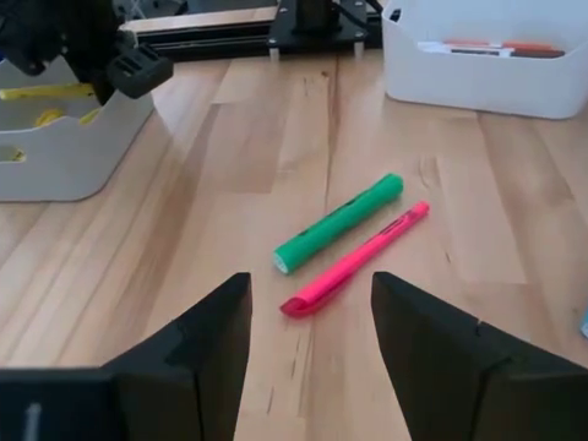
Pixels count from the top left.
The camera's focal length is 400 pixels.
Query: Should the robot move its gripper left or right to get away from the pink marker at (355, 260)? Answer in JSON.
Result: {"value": "left"}
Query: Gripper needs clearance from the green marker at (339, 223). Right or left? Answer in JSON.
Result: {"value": "left"}
